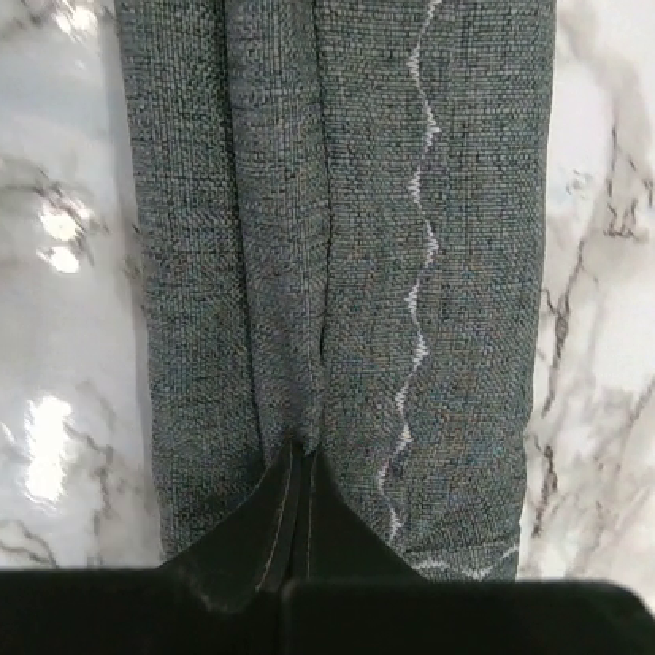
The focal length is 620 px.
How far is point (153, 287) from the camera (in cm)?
12.9
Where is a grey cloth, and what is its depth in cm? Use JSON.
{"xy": [337, 154], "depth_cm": 12.9}
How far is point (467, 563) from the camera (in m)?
0.164
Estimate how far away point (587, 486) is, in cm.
18.9
